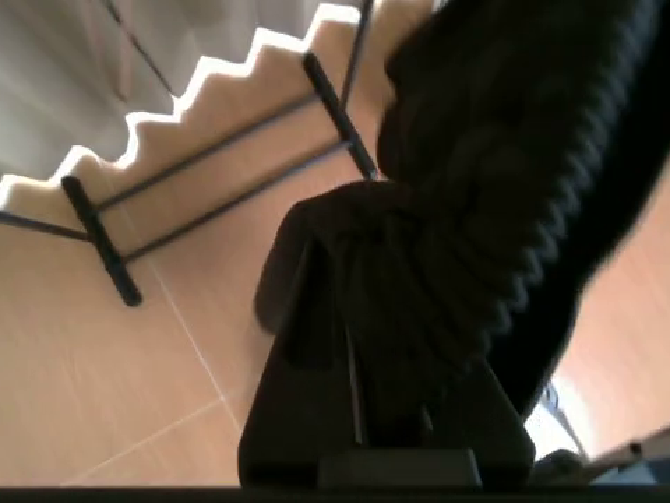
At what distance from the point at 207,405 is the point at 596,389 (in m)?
1.082

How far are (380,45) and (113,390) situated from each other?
1223 millimetres

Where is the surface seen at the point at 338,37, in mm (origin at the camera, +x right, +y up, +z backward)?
(12, 627, -1335)

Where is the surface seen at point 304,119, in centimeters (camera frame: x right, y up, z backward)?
(-8.4, 37.8, -130.8)

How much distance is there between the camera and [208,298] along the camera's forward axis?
125.2 cm

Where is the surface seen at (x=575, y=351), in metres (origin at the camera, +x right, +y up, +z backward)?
(0.682, -0.282, -1.304)

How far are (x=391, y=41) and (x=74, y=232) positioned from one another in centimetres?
101.1

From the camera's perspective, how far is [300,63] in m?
1.327

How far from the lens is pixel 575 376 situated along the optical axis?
129.7 centimetres

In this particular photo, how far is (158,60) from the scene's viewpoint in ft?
3.303

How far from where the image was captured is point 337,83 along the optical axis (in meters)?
1.321

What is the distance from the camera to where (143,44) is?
0.923 meters

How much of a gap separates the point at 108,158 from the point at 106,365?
556 mm

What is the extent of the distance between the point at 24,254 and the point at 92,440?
0.535m

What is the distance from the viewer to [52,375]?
3.948 ft

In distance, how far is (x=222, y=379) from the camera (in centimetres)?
123.4

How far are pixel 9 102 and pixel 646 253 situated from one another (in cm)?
166.4

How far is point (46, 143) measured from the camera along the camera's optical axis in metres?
1.102
